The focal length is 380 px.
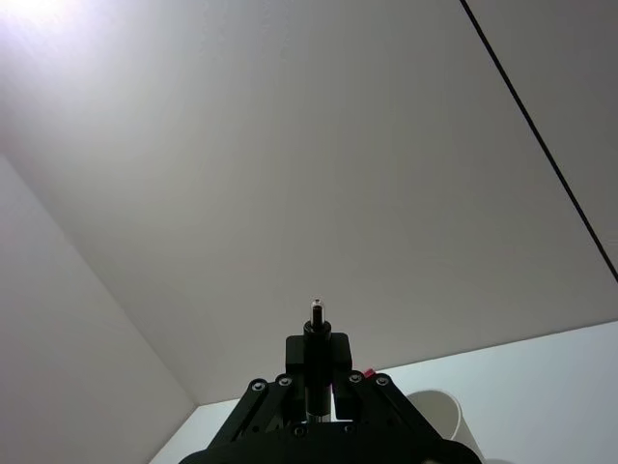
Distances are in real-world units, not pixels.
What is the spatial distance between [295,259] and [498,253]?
0.324m

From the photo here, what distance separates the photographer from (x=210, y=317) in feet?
2.541

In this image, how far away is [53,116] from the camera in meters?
0.696

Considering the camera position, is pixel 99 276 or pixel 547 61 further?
pixel 99 276

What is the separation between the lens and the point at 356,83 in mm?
499

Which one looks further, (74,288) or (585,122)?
(74,288)

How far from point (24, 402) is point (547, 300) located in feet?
2.765

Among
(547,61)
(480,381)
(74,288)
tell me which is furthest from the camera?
(74,288)

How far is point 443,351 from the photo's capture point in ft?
2.048

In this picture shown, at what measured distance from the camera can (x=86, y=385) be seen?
723 millimetres

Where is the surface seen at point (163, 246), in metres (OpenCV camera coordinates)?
(-0.286, 0.029, 0.735)

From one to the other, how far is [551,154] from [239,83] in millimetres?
426

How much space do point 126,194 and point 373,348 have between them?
53.9 cm

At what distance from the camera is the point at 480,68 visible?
457 mm

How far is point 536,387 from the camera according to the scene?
486 mm

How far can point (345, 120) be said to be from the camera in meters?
0.531

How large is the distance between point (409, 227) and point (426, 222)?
2.6 cm

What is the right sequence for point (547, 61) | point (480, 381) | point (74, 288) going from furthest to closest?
point (74, 288) > point (480, 381) > point (547, 61)

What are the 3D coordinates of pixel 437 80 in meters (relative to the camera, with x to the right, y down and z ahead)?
(0.161, -0.191, 0.478)

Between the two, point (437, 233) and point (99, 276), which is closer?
point (437, 233)

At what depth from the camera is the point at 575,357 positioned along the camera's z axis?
1.586 ft

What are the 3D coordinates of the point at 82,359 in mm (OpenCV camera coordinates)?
(-447, 249, 736)

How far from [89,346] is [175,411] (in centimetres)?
24.4
